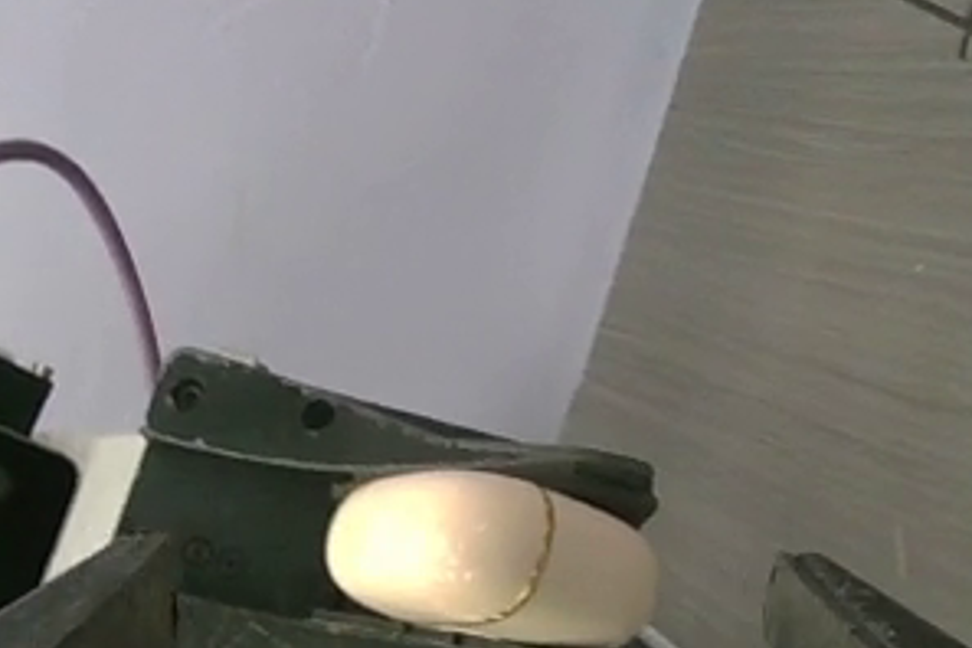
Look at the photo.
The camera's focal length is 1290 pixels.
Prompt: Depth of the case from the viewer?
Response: About 18.9 cm

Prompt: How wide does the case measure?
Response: About 2.5 cm

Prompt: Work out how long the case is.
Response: About 5.4 cm

